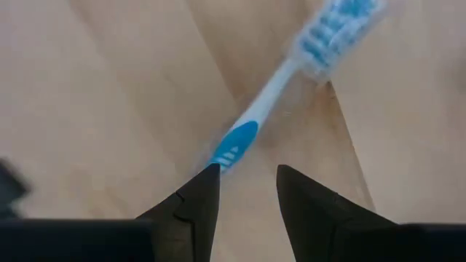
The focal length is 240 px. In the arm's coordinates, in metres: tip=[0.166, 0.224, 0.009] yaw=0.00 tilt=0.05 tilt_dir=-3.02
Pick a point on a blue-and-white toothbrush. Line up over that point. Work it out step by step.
Blue-and-white toothbrush: pixel (337, 29)
Spot straight below the gripper: (252, 153)
Offset right in the picture ≈ 0.028 m
Offset up in the picture ≈ 0.061 m
Picture right, in the arm's axes = (cos(yaw), sin(yaw)) = (cos(0.00), sin(0.00)) = (1.000, 0.000)
Picture up, in the arm's axes = (-sin(yaw), cos(yaw)) = (0.000, 1.000)
Move = offset right × picture right + offset up × picture up = 0.028 × (1.000, 0.000) + 0.061 × (0.000, 1.000) = (0.028, 0.061) m
Goal = tip + move = (0.166, 0.224) + (0.028, 0.061) = (0.194, 0.285) m
Length of the move = √(0.028² + 0.061²) = 0.067 m
Lined up to begin with (within 0.02 m)? 0.067 ≥ 0.02, so no
